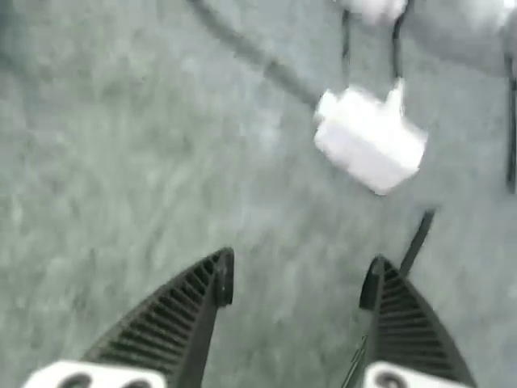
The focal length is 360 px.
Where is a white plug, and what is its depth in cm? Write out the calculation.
Location: (365, 135)
Edge pixels: (348, 88), (393, 189)
Size in the image = √((393 − 348)² + (189 − 88)²) = 111 px
Actual size ≈ 5.7 cm
Depth = focal length × actual size ÷ size in the image = 360 × 5.7 ÷ 111 = 18.5 cm
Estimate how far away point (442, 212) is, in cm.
20.5
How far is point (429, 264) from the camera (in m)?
0.192
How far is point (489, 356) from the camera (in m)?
0.187
